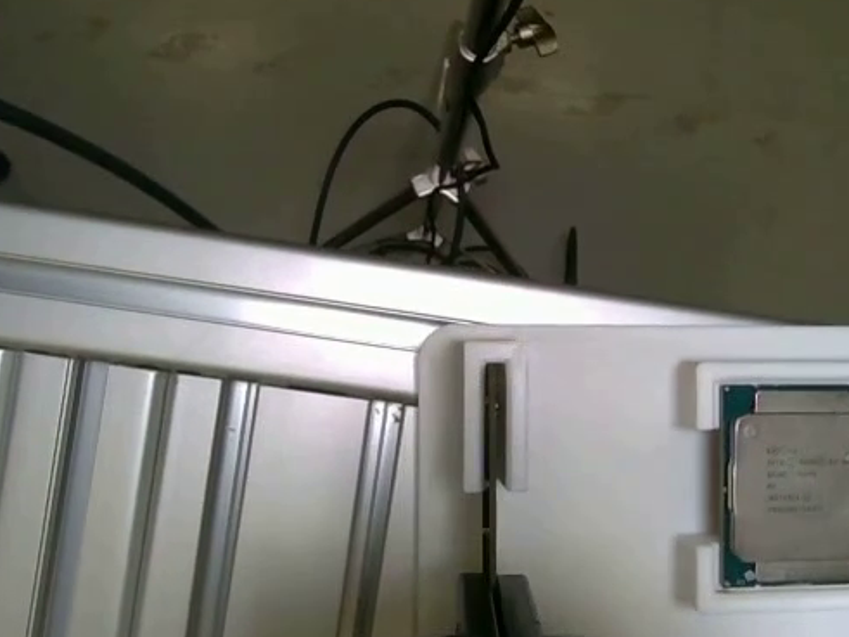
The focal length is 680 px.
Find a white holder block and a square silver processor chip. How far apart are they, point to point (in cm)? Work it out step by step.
White holder block: at (713, 598), depth ≈ 17.4 cm
Square silver processor chip: at (810, 471), depth ≈ 17.1 cm
Gap across the image ≈ 4.1 cm
Depth gap = 17.4 - 17.1 = 0.3 cm
Total distance = √(gap across the image² + depth gap²) = √(4.1² + 0.3²) = 4.1 cm
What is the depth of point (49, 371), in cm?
17.9
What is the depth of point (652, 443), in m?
0.18
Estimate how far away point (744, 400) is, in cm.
17.3
